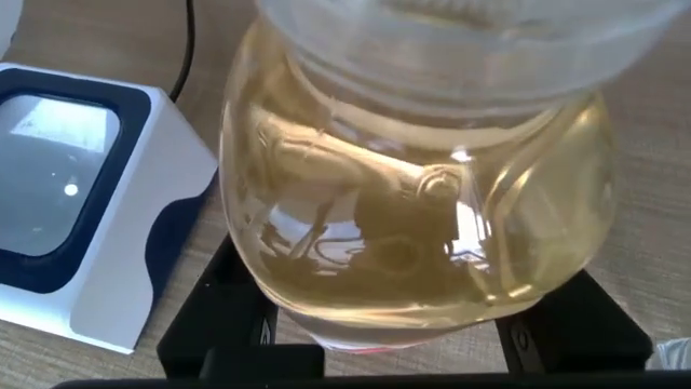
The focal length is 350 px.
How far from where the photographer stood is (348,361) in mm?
155

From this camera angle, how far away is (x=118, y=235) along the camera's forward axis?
13.6 cm

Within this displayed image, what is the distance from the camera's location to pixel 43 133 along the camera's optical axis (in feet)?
0.441

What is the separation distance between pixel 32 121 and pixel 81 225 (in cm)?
5.1

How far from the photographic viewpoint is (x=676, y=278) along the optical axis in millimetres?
156

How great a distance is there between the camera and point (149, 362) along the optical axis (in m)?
0.153

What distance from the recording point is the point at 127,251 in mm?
142

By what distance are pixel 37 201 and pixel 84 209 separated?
0.61 inches

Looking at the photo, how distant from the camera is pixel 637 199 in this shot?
0.174 m

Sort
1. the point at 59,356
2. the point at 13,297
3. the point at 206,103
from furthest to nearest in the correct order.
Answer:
the point at 206,103
the point at 59,356
the point at 13,297

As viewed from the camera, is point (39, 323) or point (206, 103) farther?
point (206, 103)

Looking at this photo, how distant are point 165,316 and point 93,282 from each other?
0.136 ft

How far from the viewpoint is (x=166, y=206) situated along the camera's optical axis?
16.0cm

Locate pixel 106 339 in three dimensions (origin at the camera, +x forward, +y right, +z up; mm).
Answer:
(138, -94, -58)

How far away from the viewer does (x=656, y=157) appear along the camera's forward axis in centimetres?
18.5

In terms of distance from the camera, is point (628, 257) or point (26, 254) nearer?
point (26, 254)

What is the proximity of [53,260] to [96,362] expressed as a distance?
0.062 meters

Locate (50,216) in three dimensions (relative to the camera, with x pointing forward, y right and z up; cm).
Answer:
(12.1, -10.3, -0.8)

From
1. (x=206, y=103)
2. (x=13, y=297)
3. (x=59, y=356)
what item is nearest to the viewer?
(x=13, y=297)

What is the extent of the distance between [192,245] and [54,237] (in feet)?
0.204

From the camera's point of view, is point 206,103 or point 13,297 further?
point 206,103

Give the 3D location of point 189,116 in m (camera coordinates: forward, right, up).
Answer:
(0.213, -0.094, 0.048)

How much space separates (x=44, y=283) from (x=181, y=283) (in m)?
0.057
